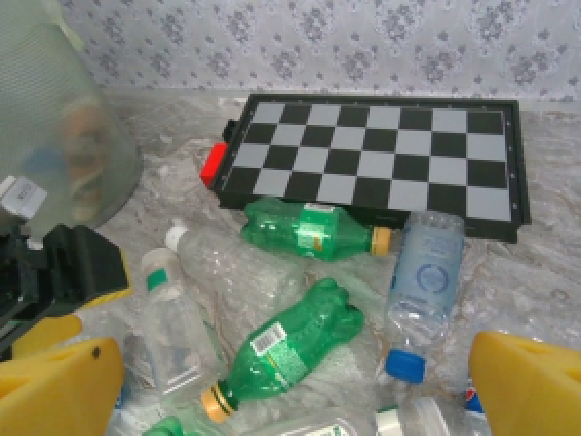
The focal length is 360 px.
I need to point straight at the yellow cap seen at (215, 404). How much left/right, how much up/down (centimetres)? 6.7 to the left, then 20.5 down
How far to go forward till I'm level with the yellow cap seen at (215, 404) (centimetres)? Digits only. 13.9
